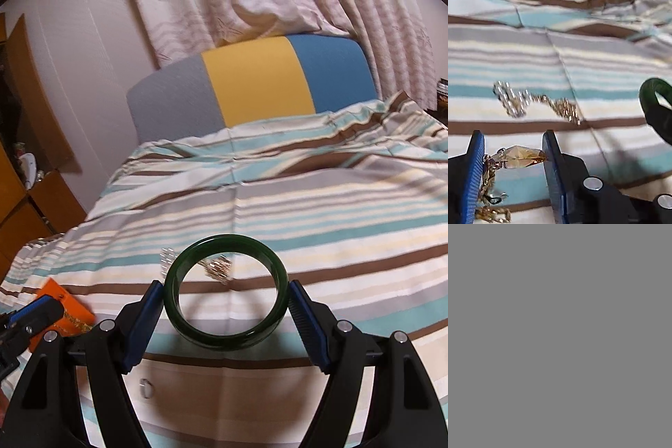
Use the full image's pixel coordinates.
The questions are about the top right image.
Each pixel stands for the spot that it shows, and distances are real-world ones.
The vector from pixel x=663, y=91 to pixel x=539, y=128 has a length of 5.3 in.
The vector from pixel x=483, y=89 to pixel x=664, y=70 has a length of 14.2 in.
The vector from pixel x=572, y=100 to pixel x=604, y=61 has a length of 4.9 in.
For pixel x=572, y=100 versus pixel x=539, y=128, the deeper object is pixel x=572, y=100.
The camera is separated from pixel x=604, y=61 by 16.1 in.
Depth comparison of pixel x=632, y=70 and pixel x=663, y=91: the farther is pixel x=632, y=70.
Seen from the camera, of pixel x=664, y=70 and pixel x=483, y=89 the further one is pixel x=664, y=70.
